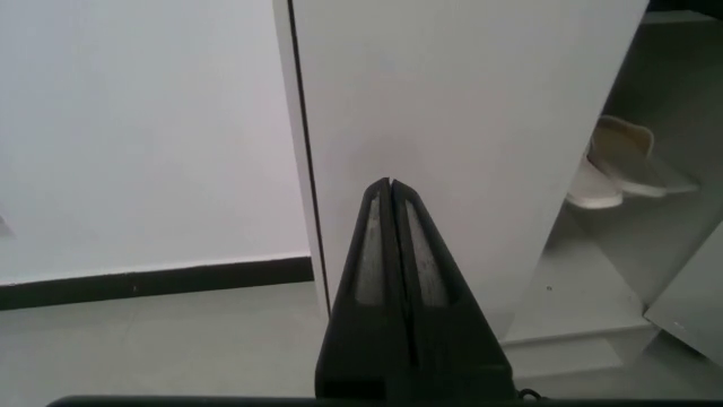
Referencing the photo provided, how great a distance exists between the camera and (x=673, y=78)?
0.48 meters

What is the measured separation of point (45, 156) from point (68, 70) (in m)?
0.15

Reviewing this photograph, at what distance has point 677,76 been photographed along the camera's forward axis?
1.551 ft

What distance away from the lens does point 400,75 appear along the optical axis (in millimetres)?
243

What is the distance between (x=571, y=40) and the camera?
244 mm

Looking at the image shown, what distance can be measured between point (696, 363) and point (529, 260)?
0.51 m

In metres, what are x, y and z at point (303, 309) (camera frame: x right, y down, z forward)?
(-0.107, 0.193, 0.710)

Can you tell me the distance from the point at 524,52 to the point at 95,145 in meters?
0.58

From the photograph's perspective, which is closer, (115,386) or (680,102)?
(680,102)

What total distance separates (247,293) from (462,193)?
0.55 metres

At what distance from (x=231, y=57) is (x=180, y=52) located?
0.06 meters

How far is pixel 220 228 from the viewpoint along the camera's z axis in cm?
66.7

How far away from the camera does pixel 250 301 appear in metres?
0.72

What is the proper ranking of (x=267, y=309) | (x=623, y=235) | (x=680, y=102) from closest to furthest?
(x=680, y=102), (x=623, y=235), (x=267, y=309)

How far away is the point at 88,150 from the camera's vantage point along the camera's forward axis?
55.1 cm

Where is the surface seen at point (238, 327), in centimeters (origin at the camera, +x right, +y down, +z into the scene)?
(-22.3, 22.1, 68.6)

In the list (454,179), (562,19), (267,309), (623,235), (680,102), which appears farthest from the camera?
(267,309)

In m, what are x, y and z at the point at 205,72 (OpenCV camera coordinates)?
(-0.206, -0.180, 0.495)

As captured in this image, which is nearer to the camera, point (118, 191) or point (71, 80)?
point (71, 80)

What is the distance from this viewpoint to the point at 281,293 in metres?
0.74

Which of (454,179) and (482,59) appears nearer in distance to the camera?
(482,59)

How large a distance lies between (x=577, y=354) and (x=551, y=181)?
44.5 cm

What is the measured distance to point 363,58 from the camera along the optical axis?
0.23 meters
